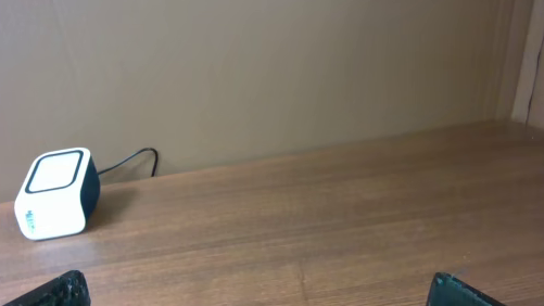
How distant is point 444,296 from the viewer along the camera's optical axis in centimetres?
8.8

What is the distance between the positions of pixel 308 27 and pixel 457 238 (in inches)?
15.09

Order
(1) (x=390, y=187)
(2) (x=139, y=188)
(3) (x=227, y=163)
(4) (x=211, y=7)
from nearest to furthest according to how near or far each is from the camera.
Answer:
(1) (x=390, y=187)
(4) (x=211, y=7)
(2) (x=139, y=188)
(3) (x=227, y=163)

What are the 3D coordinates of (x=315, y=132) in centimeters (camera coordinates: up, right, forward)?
(3.7, 7.9, 65.2)

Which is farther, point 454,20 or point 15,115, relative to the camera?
point 454,20

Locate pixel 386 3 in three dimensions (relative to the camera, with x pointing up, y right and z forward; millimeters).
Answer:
(244, 186, 585)

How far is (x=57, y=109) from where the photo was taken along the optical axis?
1.881 ft

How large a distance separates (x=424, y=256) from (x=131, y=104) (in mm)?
490

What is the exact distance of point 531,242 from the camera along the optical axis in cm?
37.4

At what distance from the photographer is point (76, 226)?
0.47m

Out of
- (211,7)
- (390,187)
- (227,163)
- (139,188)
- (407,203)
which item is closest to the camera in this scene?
(407,203)

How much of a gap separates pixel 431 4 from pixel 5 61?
2.276 ft

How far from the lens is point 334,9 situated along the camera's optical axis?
578 millimetres

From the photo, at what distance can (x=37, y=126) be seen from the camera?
0.58 metres

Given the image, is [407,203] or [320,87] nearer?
[407,203]

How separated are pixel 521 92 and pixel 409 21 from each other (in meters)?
0.26

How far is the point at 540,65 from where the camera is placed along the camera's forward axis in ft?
2.06

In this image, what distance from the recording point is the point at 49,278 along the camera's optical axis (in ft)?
1.31

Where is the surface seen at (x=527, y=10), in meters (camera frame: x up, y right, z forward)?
(0.245, 0.437, 0.621)

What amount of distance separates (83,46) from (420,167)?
1.837 ft

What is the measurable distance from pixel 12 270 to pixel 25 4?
1.258ft

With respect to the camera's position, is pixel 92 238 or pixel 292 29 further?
pixel 292 29

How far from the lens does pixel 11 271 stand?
417 mm
